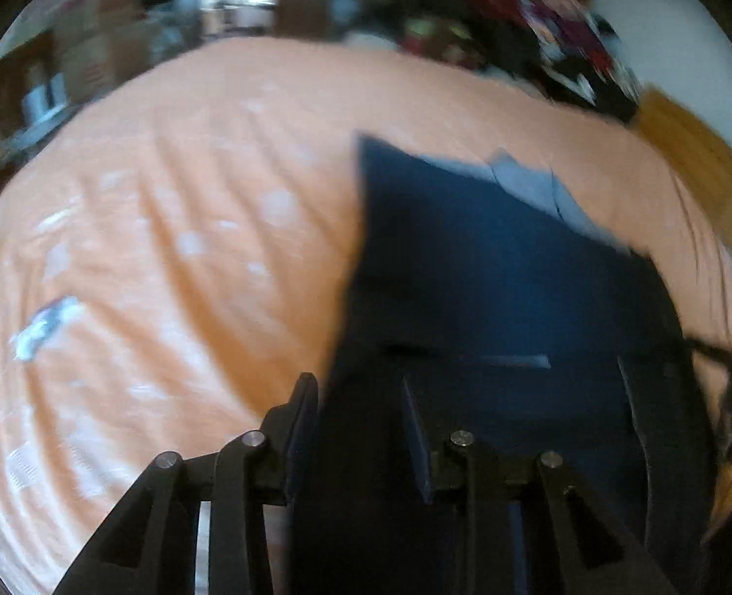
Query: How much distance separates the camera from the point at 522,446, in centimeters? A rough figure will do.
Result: 17 centimeters.
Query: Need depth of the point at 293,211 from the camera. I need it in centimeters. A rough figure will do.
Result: It's roughly 25 centimeters from the lens.
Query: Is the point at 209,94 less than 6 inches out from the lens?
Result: no
